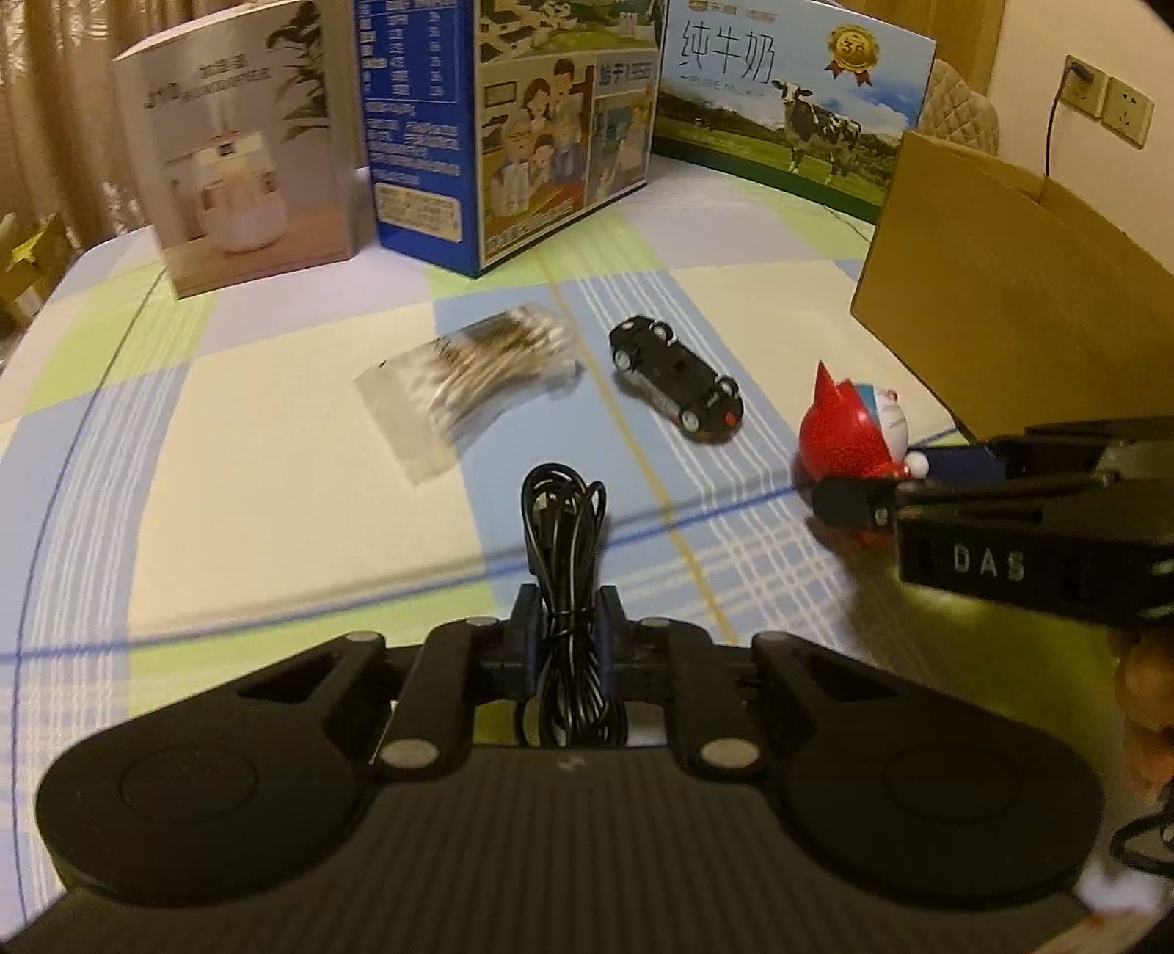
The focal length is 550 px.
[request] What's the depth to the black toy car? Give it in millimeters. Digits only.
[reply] 226
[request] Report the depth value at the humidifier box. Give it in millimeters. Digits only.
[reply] 240
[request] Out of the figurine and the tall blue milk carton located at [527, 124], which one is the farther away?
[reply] tall blue milk carton
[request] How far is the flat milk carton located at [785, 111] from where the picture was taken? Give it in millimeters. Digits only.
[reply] 402
